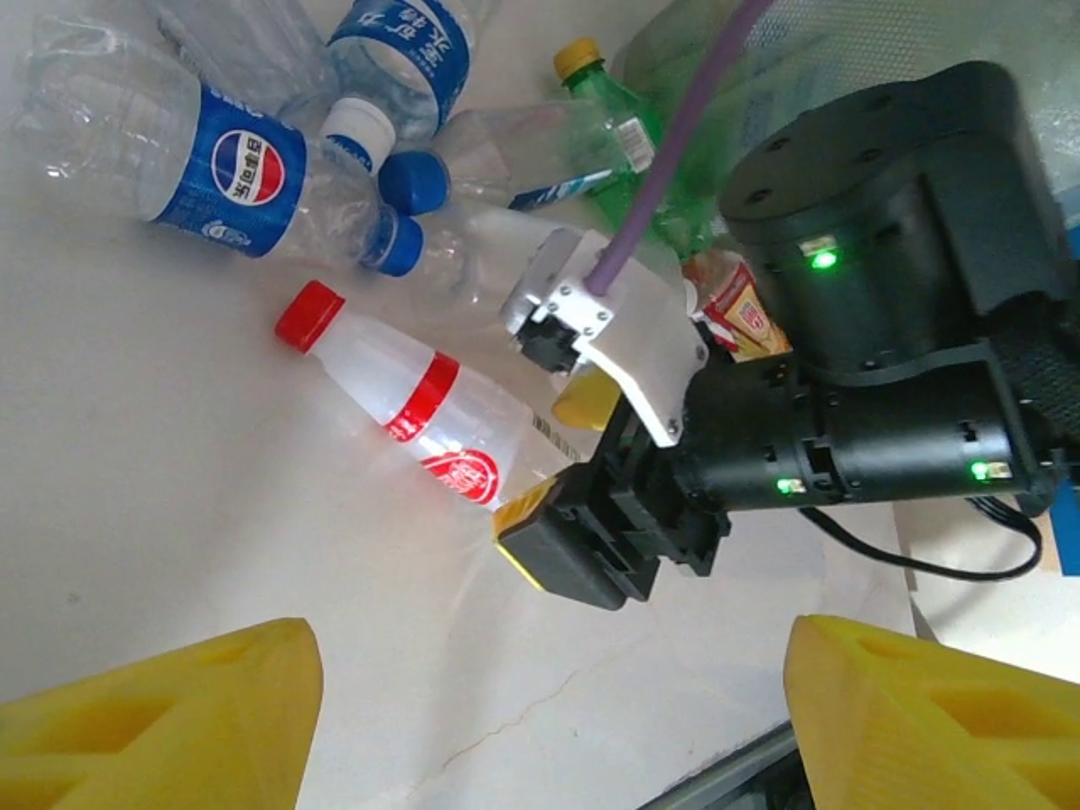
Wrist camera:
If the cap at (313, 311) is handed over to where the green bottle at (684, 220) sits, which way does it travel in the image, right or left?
Right

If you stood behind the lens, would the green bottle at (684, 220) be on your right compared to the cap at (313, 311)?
Yes

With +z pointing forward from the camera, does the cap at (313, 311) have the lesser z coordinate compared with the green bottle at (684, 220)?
Yes

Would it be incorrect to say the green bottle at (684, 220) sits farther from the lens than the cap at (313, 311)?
No

